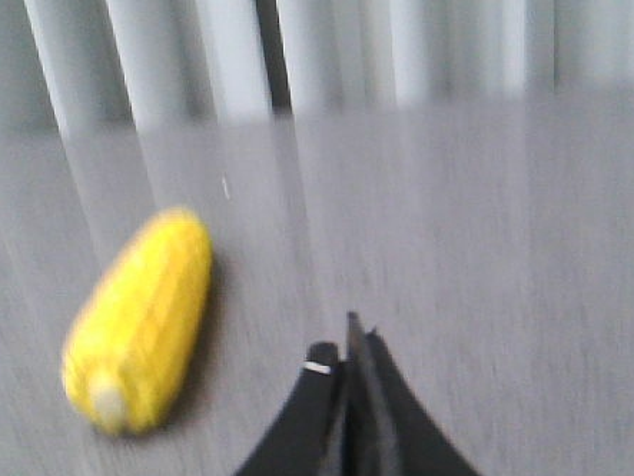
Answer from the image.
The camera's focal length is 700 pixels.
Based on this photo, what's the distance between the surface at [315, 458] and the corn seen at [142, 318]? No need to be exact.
255 millimetres
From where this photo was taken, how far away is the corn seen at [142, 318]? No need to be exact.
323 millimetres
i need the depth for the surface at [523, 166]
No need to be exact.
552 millimetres
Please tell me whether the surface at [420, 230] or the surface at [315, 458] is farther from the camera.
the surface at [420, 230]
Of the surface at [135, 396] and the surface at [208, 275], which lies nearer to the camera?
the surface at [135, 396]
